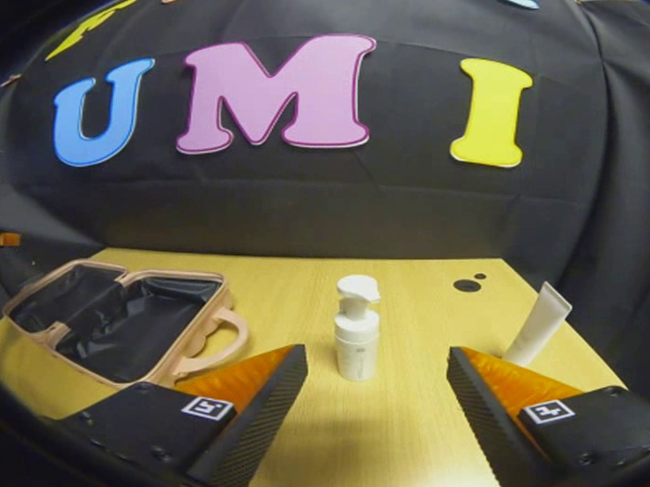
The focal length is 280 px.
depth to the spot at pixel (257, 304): 461 mm
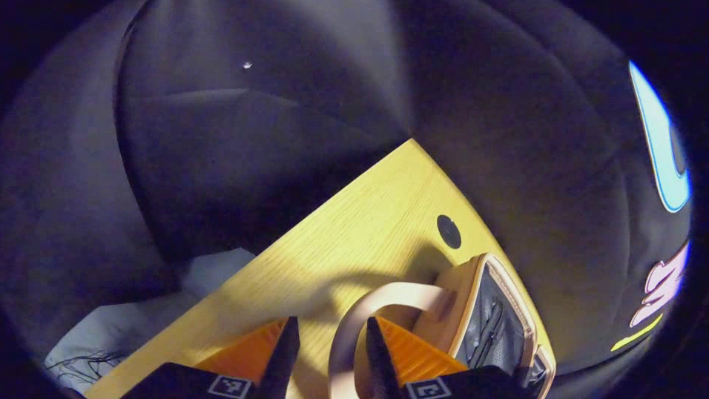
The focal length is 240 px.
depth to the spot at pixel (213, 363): 65 mm
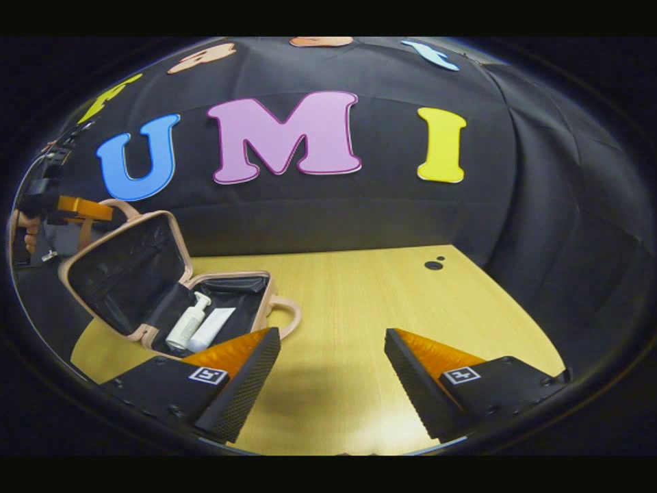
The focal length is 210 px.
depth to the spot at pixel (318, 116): 375 mm
